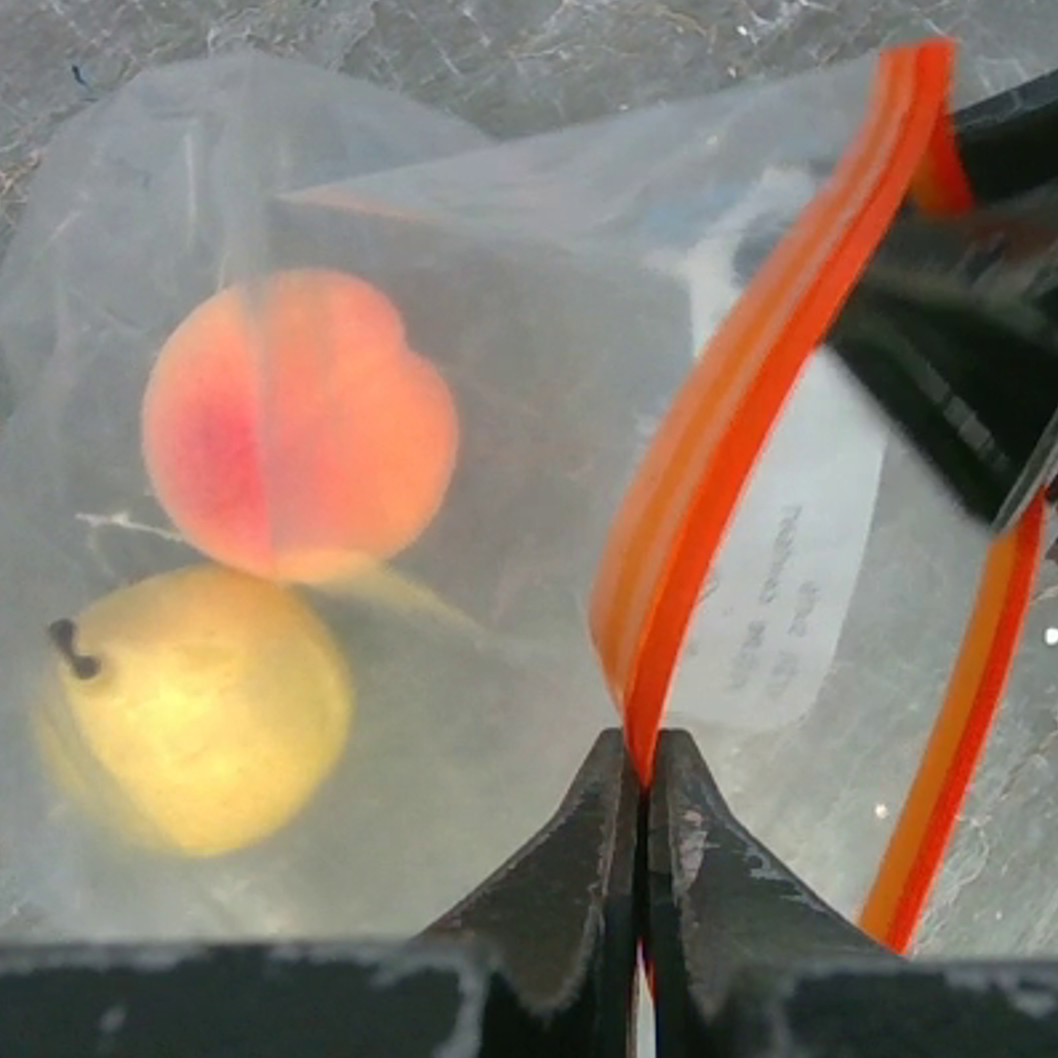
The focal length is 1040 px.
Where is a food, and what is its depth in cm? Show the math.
Pixel: (299, 427)
Endpoints: (227, 290), (364, 564)
Apparent size = √((364 - 227)² + (564 - 290)²) = 306 px
Physical size ≈ 9.3 cm
Depth = focal length × physical size / apparent size = 1040 × 9.3 / 306 = 31.6 cm
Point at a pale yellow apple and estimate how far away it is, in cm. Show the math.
Pixel: (198, 712)
Endpoints: (48, 761), (344, 663)
Apparent size = √((344 - 48)² + (761 - 663)²) = 312 px
Physical size ≈ 9.0 cm
Depth = focal length × physical size / apparent size = 1040 × 9.0 / 312 = 30.0 cm
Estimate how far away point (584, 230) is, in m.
0.34
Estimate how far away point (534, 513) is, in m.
0.34
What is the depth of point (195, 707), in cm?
31.2
